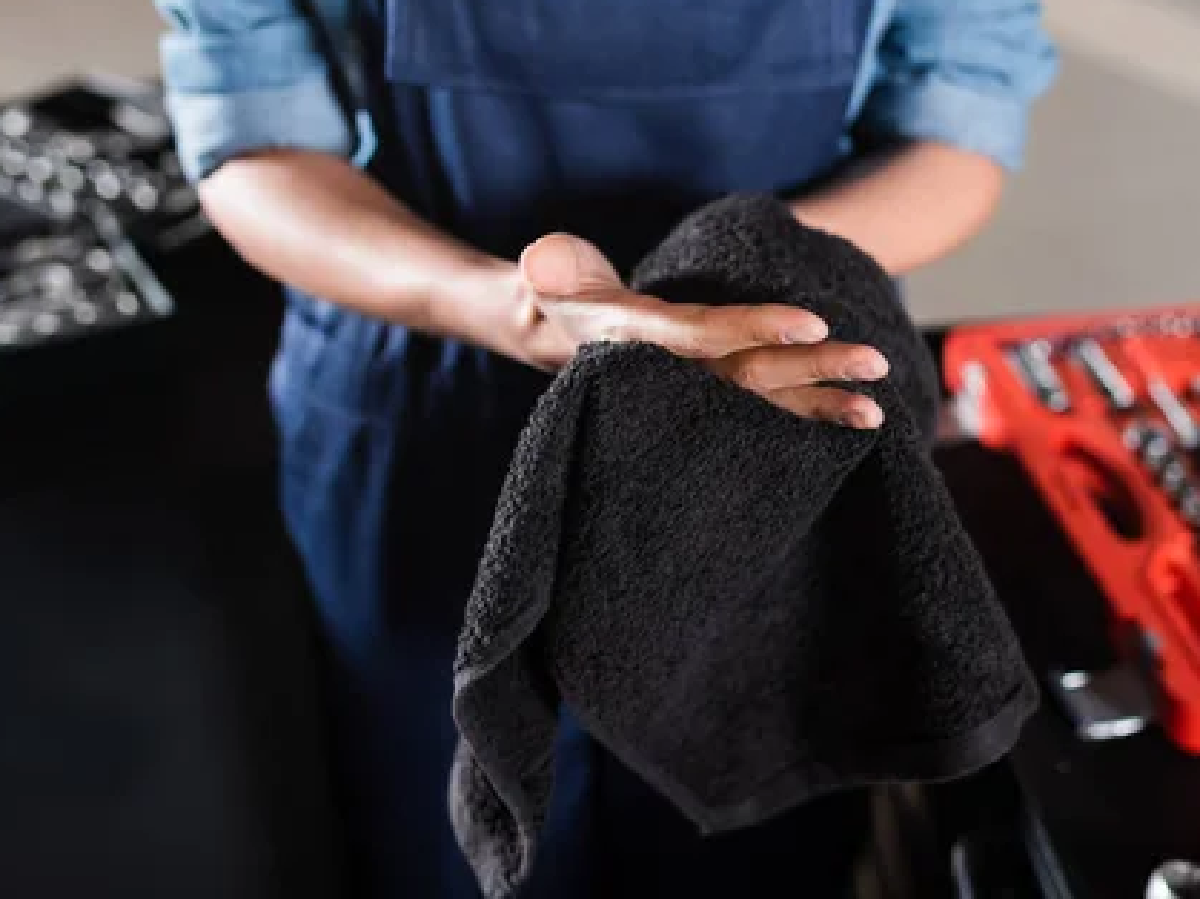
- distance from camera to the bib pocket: 1.148 metres
